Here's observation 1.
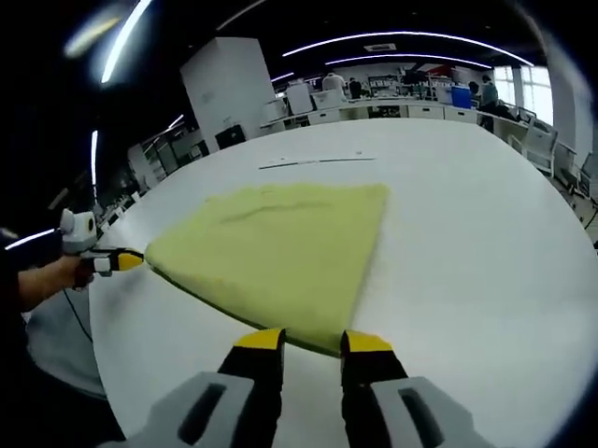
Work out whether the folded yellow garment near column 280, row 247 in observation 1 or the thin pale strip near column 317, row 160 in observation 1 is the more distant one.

the thin pale strip

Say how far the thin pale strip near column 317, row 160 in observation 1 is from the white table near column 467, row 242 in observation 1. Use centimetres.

approximately 34.8 cm

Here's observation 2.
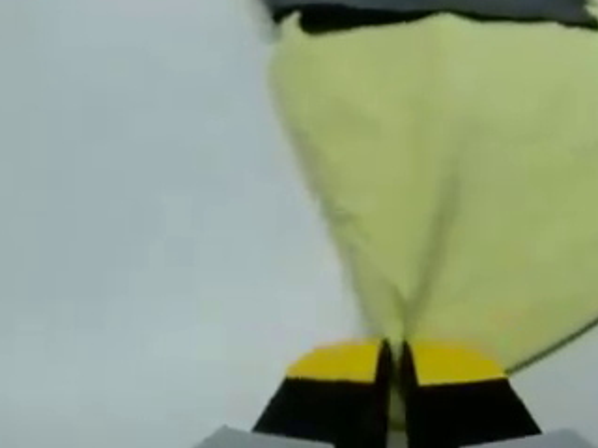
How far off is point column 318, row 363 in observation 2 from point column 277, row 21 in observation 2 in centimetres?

approximately 22.3 cm

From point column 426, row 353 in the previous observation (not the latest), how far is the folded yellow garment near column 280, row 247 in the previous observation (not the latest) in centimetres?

approximately 16.4 cm

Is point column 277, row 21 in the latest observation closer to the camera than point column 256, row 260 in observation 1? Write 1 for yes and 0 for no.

0

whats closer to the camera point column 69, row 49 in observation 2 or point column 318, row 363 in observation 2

point column 318, row 363 in observation 2

